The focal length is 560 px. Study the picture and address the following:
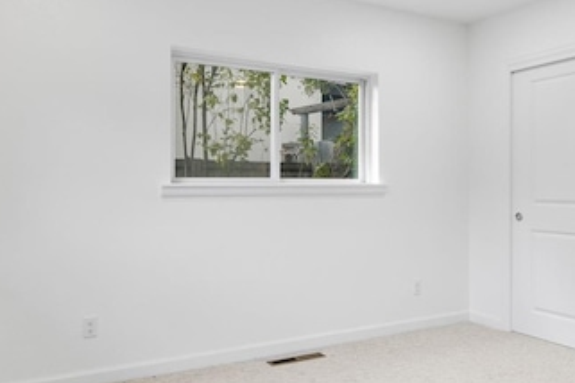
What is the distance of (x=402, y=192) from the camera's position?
167 inches

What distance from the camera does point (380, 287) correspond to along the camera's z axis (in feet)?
13.6

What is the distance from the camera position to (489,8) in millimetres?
4147

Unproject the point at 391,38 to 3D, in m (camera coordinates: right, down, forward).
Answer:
(0.79, -1.16, 4.21)

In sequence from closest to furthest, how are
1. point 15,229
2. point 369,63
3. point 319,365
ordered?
point 15,229
point 319,365
point 369,63

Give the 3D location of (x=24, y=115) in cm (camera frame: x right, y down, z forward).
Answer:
(-137, -40, 295)

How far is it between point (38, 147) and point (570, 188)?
3377 millimetres

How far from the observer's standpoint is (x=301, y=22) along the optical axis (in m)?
3.82

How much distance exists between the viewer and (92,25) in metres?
3.13

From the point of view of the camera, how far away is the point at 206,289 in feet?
11.3

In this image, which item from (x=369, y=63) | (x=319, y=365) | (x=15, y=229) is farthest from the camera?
(x=369, y=63)

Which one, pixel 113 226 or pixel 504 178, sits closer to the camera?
pixel 113 226

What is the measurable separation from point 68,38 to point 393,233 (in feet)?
8.38

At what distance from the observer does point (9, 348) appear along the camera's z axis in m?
2.90

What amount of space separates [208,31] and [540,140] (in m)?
2.46

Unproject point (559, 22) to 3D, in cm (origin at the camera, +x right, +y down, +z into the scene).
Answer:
(188, -117, 383)

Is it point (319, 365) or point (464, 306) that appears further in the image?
point (464, 306)

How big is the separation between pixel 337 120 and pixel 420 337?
172cm

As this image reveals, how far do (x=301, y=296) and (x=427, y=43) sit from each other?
2.21 metres

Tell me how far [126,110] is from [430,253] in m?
2.54

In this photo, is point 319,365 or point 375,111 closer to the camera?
point 319,365

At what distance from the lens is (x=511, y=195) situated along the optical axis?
13.8 ft

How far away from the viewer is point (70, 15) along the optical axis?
3.07 meters
